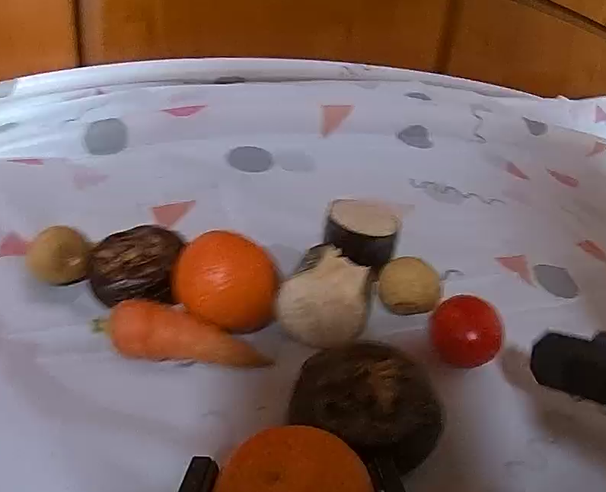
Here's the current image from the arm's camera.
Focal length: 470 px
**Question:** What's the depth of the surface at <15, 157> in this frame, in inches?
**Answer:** About 11 inches.

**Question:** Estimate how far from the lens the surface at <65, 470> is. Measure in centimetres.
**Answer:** About 11 centimetres.

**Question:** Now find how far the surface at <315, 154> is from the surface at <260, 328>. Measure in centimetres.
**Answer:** Approximately 18 centimetres.

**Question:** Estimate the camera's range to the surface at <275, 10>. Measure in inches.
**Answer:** About 17 inches from the camera.

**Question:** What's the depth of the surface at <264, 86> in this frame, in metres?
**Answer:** It's about 0.41 metres away.

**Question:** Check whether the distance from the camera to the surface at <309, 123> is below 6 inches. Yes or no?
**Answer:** No.

